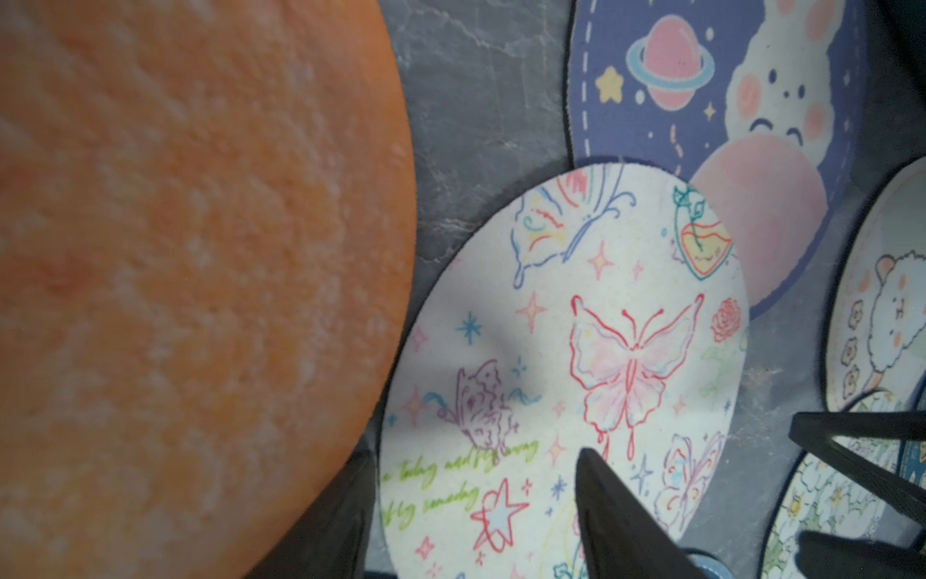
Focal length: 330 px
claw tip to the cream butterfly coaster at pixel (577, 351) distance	56 millimetres.
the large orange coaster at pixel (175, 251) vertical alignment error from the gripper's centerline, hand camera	64 millimetres up.
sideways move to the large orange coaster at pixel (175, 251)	60 millimetres to the left.
